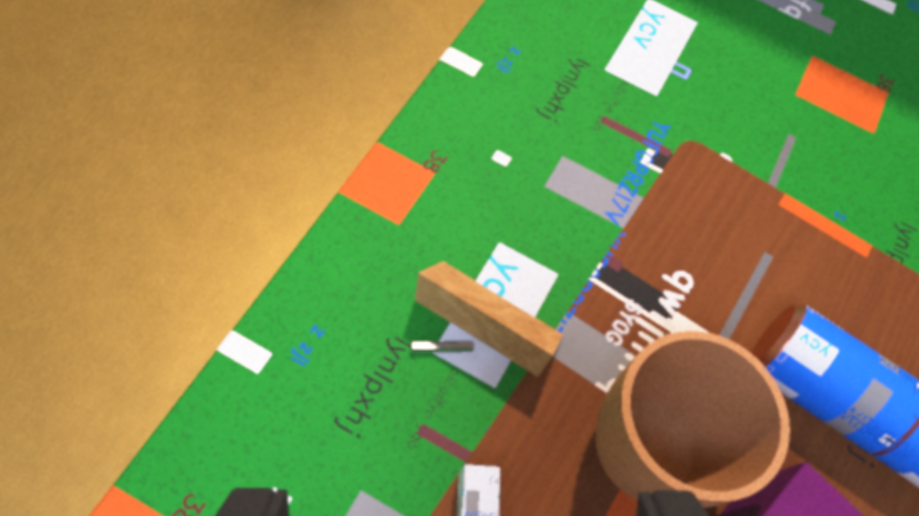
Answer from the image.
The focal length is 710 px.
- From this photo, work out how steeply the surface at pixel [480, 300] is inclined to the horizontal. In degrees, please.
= 49
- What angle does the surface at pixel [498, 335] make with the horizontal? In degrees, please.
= 90
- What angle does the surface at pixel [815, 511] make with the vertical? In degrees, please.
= 90
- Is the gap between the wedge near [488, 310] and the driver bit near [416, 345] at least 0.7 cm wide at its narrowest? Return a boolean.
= False
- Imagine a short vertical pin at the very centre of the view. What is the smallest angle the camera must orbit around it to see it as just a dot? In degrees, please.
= 28
